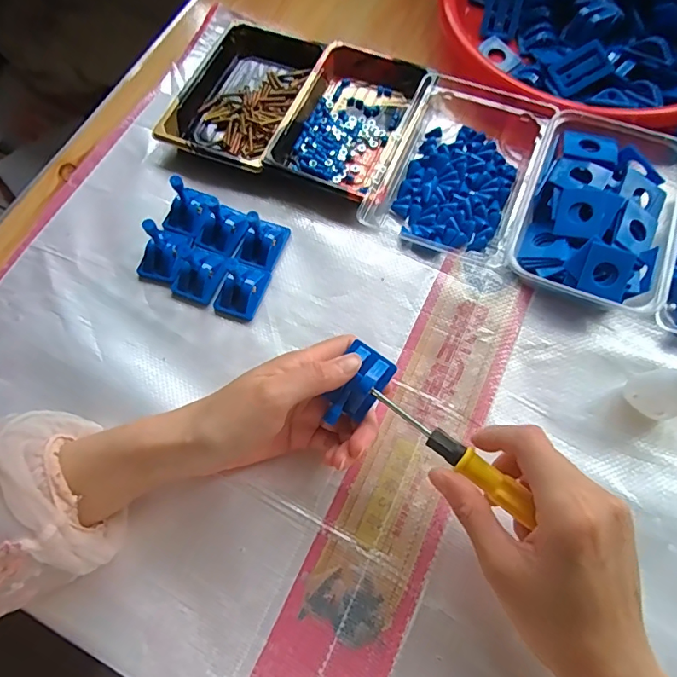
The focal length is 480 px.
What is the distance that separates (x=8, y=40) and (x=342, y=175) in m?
1.03

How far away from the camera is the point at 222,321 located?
0.39 metres

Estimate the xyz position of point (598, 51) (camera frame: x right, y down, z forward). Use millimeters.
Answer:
(231, -255, 426)

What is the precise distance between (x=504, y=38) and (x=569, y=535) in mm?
478

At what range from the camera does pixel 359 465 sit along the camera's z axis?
0.33m

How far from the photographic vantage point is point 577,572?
0.22m

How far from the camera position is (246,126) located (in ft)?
1.47

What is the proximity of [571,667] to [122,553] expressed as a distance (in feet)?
0.87

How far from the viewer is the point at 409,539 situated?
1.033 feet

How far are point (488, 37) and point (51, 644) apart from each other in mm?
1375

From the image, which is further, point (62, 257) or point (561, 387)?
point (62, 257)

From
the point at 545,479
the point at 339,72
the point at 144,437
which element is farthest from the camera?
the point at 339,72

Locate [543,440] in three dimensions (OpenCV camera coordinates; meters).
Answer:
(0.106, 0.053, 0.248)

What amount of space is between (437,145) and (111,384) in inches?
13.49

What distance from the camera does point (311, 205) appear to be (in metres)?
0.42

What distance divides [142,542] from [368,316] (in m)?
0.22

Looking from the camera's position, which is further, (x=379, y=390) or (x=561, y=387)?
(x=561, y=387)

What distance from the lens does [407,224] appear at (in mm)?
408

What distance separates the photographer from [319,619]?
298 mm

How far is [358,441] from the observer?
294mm

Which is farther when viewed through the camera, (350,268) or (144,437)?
(350,268)

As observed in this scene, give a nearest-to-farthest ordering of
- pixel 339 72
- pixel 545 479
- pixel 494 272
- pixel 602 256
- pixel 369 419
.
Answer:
1. pixel 545 479
2. pixel 369 419
3. pixel 602 256
4. pixel 494 272
5. pixel 339 72

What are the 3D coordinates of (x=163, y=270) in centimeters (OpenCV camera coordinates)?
(-14.4, -5.6, 39.4)
